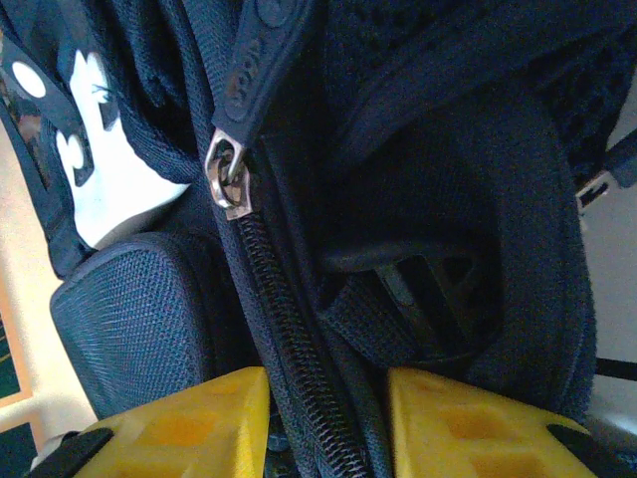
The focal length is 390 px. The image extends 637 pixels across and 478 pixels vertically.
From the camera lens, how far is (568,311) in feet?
0.226

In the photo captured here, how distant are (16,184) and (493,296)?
2.117 feet

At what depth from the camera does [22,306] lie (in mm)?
531

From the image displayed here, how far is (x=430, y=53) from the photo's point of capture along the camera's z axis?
0.067 m

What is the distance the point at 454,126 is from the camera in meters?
0.076

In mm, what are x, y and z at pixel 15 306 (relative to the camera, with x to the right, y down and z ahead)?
(-410, 85, 526)

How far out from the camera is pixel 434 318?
82 mm

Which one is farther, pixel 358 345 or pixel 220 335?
pixel 220 335

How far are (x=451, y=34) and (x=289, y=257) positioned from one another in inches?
2.00

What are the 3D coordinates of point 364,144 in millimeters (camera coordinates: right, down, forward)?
(9, -20, 80)

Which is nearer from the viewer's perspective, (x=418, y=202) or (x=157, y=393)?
(x=418, y=202)

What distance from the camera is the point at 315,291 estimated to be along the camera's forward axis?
8.4cm

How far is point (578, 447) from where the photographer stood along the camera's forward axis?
5.7 cm

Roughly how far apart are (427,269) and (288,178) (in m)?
0.035

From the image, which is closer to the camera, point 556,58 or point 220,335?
point 556,58

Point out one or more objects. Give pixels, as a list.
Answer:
- zipper band [300, 368]

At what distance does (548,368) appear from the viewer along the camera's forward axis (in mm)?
71

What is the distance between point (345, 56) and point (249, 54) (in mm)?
19
